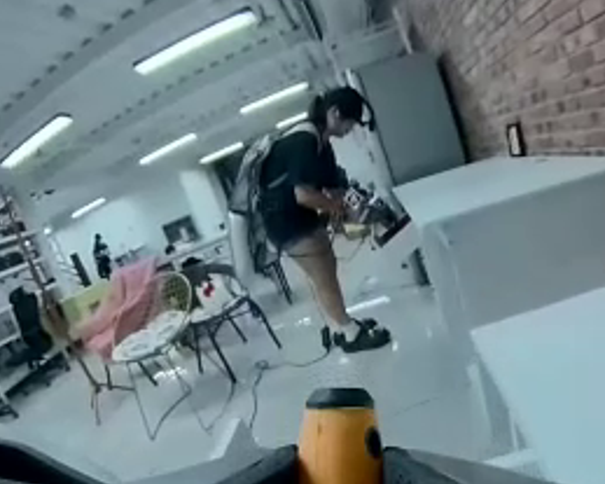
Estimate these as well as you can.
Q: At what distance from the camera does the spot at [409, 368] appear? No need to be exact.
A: about 150 centimetres
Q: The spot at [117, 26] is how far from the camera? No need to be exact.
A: about 278 centimetres
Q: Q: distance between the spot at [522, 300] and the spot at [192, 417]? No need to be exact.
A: about 178 centimetres
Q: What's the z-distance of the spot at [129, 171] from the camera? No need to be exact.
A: about 445 centimetres
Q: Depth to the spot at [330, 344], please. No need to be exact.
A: about 198 centimetres
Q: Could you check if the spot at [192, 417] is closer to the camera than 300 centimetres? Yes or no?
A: yes
